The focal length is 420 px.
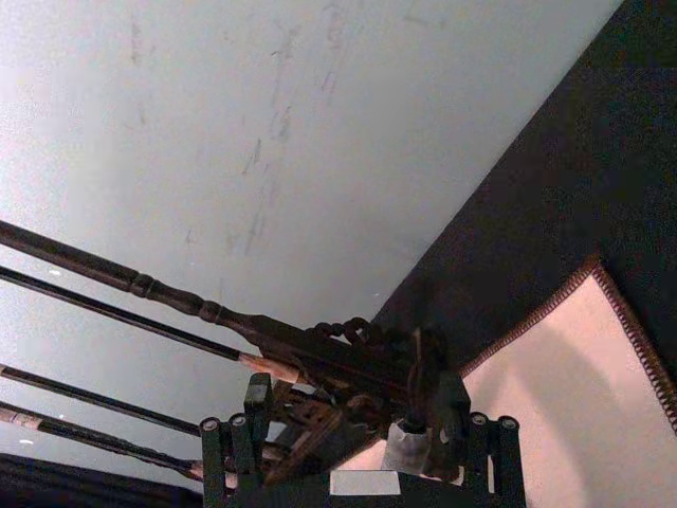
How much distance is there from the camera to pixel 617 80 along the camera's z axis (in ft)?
0.75

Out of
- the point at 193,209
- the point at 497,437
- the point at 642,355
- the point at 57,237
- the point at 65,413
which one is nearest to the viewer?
the point at 497,437

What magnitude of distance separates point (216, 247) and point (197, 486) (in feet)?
2.49

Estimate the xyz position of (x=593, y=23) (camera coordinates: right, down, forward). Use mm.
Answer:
(164, -147, 263)

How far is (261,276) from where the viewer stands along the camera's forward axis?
45.8 centimetres

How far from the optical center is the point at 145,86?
324mm

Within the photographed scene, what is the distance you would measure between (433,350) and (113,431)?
2.452 feet

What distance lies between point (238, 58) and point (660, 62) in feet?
0.84

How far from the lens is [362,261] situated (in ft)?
1.40

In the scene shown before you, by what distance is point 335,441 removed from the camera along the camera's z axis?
429 mm

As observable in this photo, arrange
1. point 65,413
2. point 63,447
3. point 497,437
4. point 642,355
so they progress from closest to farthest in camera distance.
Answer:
point 497,437 < point 642,355 < point 65,413 < point 63,447

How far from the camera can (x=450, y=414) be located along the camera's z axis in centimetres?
14.4

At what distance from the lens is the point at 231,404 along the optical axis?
0.67 metres

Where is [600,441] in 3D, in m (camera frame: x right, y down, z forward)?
(0.103, 0.073, 0.161)

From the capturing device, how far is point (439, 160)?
1.117 ft

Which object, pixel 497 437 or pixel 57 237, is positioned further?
pixel 57 237

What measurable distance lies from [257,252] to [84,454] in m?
0.76

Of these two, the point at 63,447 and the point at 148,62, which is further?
the point at 63,447

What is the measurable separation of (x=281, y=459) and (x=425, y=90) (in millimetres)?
329

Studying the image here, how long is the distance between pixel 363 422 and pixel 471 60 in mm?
249

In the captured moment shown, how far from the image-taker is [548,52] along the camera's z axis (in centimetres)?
27.7

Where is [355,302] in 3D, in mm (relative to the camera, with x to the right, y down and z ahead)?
(22, 53, 467)

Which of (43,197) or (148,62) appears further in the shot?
(43,197)
